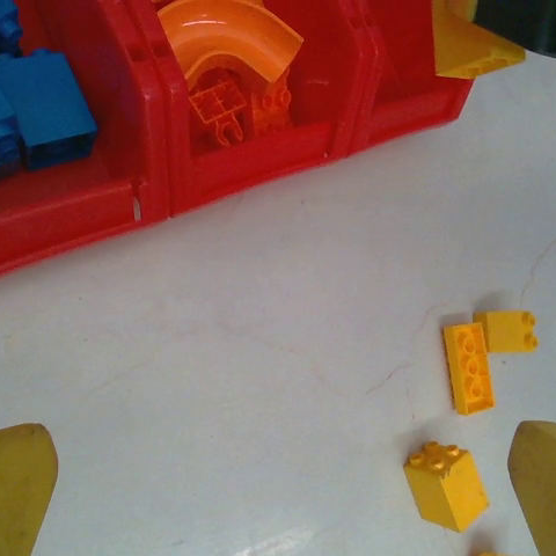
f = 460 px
- dist the orange arch @ [235, 35] to the yellow brick @ [441, 474]: 27.6 cm
- gripper opening for the yellow brick @ [441, 474]: 4.3 cm
- nearest to cam (the orange arch @ [235, 35]|the yellow brick @ [441, 474]): the orange arch
